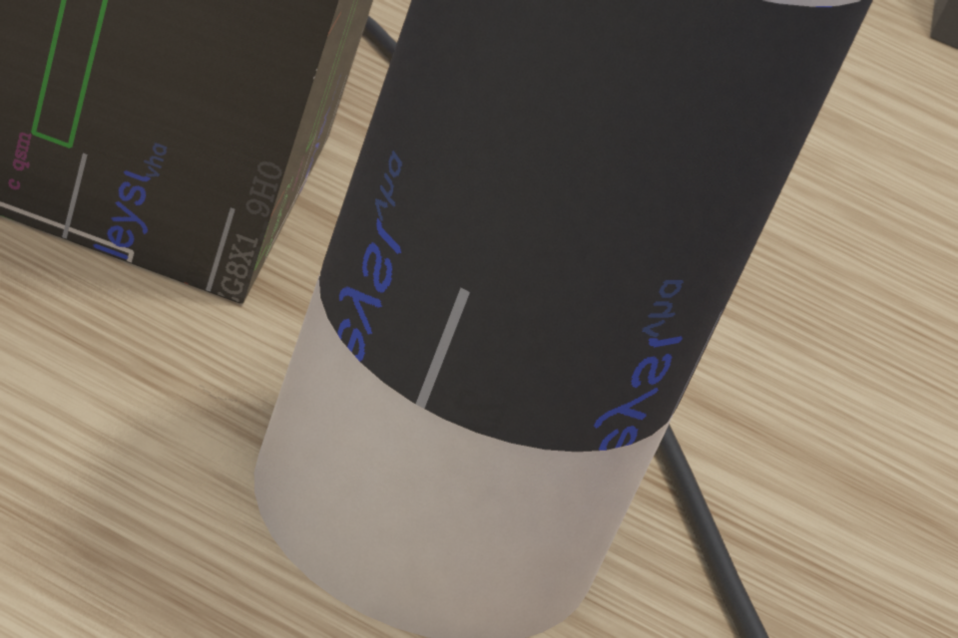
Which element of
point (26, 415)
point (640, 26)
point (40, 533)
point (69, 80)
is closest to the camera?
point (640, 26)

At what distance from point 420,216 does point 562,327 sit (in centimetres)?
2.5

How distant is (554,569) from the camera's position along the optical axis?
0.30 meters

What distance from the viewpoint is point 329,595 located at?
0.985ft

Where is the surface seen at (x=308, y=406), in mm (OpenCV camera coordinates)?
(-26, 13, 295)

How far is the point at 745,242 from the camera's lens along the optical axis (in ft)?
0.90

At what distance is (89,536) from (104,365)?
44mm

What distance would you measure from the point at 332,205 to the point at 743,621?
0.420 ft

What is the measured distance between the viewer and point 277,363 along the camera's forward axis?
1.134ft

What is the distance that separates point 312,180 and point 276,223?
3.9cm

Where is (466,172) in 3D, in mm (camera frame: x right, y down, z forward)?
(-2, -20, 261)

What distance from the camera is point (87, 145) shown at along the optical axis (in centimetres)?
34.4

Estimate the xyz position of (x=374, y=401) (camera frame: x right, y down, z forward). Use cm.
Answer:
(-1.5, 1.2, 28.3)

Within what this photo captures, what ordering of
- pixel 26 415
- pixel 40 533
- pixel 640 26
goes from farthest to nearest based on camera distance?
pixel 26 415
pixel 40 533
pixel 640 26

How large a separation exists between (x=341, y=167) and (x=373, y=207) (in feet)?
0.44

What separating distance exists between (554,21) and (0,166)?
14.1cm

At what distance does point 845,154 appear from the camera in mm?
501

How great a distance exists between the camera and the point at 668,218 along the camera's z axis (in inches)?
10.22

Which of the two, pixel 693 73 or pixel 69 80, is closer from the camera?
pixel 693 73

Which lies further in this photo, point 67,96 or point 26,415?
point 67,96

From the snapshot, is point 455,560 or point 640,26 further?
point 455,560

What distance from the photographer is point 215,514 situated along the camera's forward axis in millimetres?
307

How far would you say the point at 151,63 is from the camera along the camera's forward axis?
33.4 centimetres
